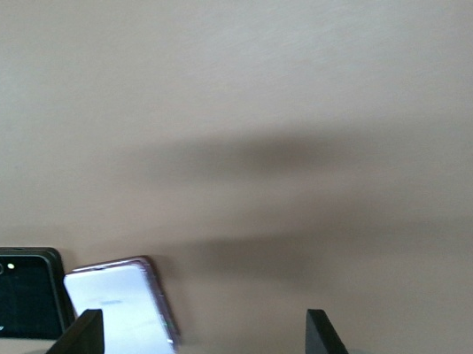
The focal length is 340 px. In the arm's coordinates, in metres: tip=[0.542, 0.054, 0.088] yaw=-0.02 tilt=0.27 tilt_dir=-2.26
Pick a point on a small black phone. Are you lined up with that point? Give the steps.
Small black phone: at (20, 292)
Going straight down, the gripper lands at: (235, 232)
Error right in the picture ≈ -0.182 m
Error up in the picture ≈ -0.059 m
Picture right, in the arm's axes = (cos(yaw), sin(yaw)) = (cos(-0.02), sin(-0.02)) = (1.000, -0.020)
Picture up, in the arm's axes = (-sin(yaw), cos(yaw)) = (0.020, 1.000)
Move = error right * picture right + error up * picture up = -0.182 * (1.000, -0.020) + (-0.059) * (0.020, 1.000) = (-0.183, -0.055) m
Target = tip + move = (0.542, 0.054) + (-0.183, -0.055) = (0.359, -0.001) m
Distance to move = sqrt((-0.183)^2 + (-0.055)^2) = 0.191 m
Lined up (within 0.02 m)? 0.191 >= 0.02, so no
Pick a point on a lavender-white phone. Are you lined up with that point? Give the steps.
Lavender-white phone: at (120, 306)
Going straight down, the gripper lands at: (235, 232)
Error right in the picture ≈ -0.091 m
Error up in the picture ≈ -0.062 m
Picture right, in the arm's axes = (cos(yaw), sin(yaw)) = (cos(-0.02), sin(-0.02)) = (1.000, -0.020)
Picture up, in the arm's axes = (-sin(yaw), cos(yaw)) = (0.020, 1.000)
Move = error right * picture right + error up * picture up = -0.091 * (1.000, -0.020) + (-0.062) * (0.020, 1.000) = (-0.092, -0.060) m
Target = tip + move = (0.542, 0.054) + (-0.092, -0.060) = (0.450, -0.006) m
Distance to move = sqrt((-0.092)^2 + (-0.060)^2) = 0.110 m
Lined up (within 0.02 m)? 0.110 >= 0.02, so no
